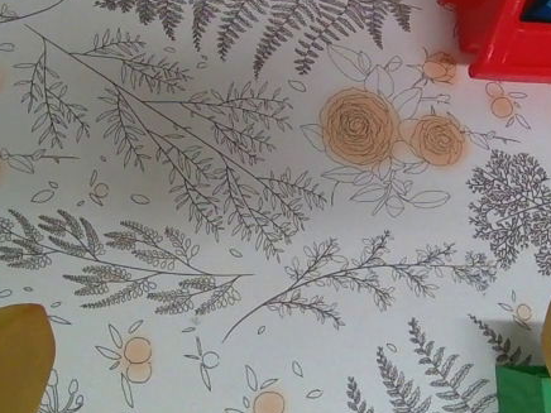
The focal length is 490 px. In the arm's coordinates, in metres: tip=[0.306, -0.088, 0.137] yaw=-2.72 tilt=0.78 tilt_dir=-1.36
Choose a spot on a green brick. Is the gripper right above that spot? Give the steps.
Green brick: at (530, 411)
Spot straight below the gripper: (236, 313)
Error right in the picture ≈ 0.117 m
Error up in the picture ≈ -0.039 m
Picture right, in the arm's axes = (cos(yaw), sin(yaw)) = (cos(-2.72), sin(-2.72)) = (-0.912, -0.409)
Picture up, in the arm's axes = (-sin(yaw), cos(yaw)) = (0.409, -0.912)
Move = error right × picture right + error up × picture up = 0.117 × (-0.912, -0.409) + (-0.039) × (0.409, -0.912) = (-0.123, -0.012) m
Goal = tip + move = (0.306, -0.088) + (-0.123, -0.012) = (0.183, -0.100) m
Length of the move = √((-0.123)² + (-0.012)²) = 0.124 m
Lined up (within 0.02 m)? 0.124 ≥ 0.02, so no
